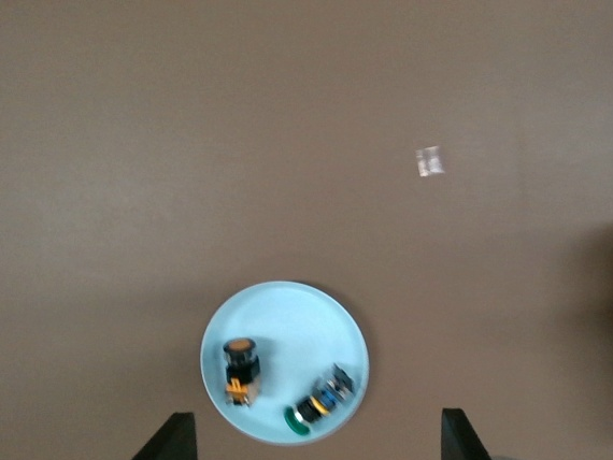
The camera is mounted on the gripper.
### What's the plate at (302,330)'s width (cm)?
18.6

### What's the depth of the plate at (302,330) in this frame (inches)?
18.4

